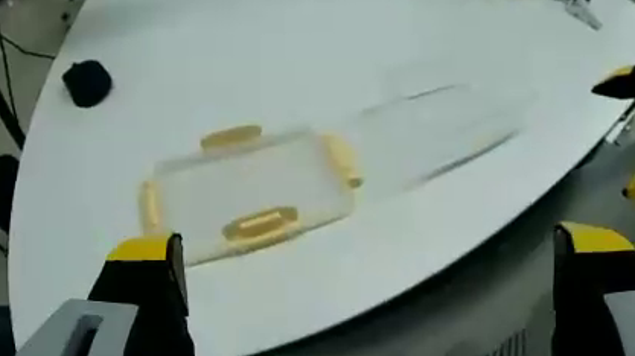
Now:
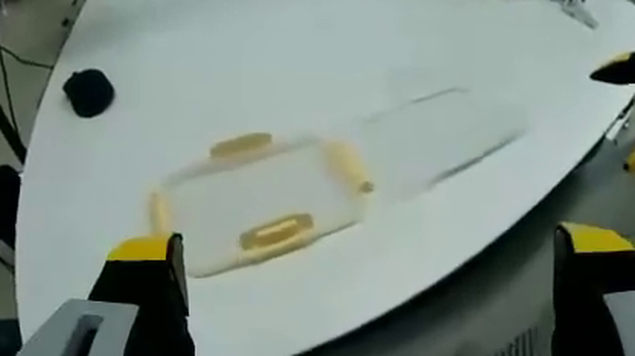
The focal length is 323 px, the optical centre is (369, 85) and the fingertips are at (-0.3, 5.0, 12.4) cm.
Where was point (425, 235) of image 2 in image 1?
[415, 230]
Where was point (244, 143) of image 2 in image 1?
[234, 135]
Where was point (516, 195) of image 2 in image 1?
[512, 193]
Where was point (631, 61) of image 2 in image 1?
[633, 75]
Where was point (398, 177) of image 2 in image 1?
[389, 172]
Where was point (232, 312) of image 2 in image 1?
[218, 304]
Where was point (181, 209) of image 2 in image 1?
[170, 199]
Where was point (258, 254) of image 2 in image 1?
[242, 245]
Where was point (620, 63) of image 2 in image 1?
[623, 76]
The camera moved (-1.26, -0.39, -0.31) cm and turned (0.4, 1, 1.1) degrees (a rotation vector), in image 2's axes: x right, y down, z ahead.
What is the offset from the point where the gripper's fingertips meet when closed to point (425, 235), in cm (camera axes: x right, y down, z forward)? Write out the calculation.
Match in image 1: (415, 230)
Lens distortion: too large to triangulate
Estimated depth ≈ 26.0 cm
Right of the camera ≈ 5.0 cm
Down from the camera ≈ 13.2 cm
From the fingertips = (right, down, depth) - fingertips = (5.0, 13.2, 26.0) - (-0.3, 5.0, 12.4) = (5.3, 8.2, 13.6) cm
Between the fingers? no
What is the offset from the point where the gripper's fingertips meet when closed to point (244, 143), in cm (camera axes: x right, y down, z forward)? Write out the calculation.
Match in image 1: (234, 135)
Lens distortion: small
Without the rotation = (234, 135) rotated by (-0.4, -1, -1.1) degrees = (228, 140)
Shift in x = 228 - 244 = -16 px
Pixels from centre = 228 - 369 = -141 px
Depth = (focal length · move right - pixels from centre · move ahead) / shift = (323 · (-1.26) - (-141) · (-0.31)) / (-16) = (-406.98 - 43.71) / (-16) = -450.69 / (-16) = 28.2 cm
Right of the camera ≈ -11.6 cm
Down from the camera ≈ 5.5 cm
From the fingertips = (right, down, depth) - fingertips = (-11.6, 5.5, 28.2) - (-0.3, 5.0, 12.4) = (-11.3, 0.5, 15.8) cm
Between the fingers? no
